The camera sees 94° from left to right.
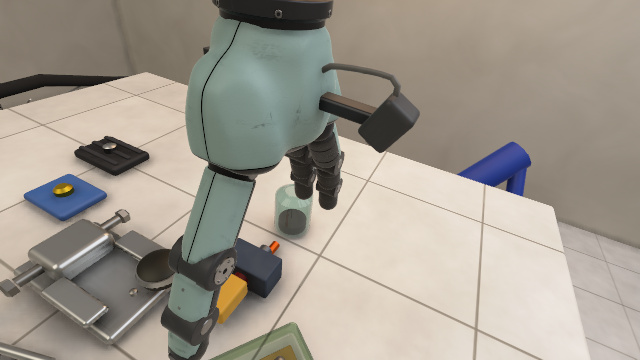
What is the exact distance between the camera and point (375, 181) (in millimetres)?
771

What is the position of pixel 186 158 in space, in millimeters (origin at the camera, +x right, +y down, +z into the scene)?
(-339, -55, 760)

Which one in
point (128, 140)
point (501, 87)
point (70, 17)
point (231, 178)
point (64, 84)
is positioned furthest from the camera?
point (70, 17)

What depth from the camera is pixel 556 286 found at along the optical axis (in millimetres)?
564

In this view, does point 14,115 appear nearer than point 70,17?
Yes

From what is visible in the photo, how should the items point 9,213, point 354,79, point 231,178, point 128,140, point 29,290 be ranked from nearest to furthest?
point 231,178
point 29,290
point 9,213
point 128,140
point 354,79

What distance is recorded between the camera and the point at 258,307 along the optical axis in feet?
1.53

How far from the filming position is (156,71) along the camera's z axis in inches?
114.70

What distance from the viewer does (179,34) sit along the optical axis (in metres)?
2.56

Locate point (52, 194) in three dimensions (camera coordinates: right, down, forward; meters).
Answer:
(-0.523, 0.028, 0.586)

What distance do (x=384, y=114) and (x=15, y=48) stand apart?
126.98 inches

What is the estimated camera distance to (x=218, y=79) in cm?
12.9

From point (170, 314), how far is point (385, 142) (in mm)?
159

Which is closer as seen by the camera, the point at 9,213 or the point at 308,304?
the point at 308,304

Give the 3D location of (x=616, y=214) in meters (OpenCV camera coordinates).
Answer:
(1.756, 0.204, 1.775)

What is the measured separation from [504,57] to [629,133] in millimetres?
744

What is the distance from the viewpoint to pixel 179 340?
0.18 m

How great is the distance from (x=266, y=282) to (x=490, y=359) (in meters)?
0.35

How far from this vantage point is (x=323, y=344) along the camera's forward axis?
1.422 feet

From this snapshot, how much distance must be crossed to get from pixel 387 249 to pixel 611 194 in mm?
1931

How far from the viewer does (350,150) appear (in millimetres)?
882

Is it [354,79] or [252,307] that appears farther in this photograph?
[354,79]

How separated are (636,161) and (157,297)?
7.469 feet
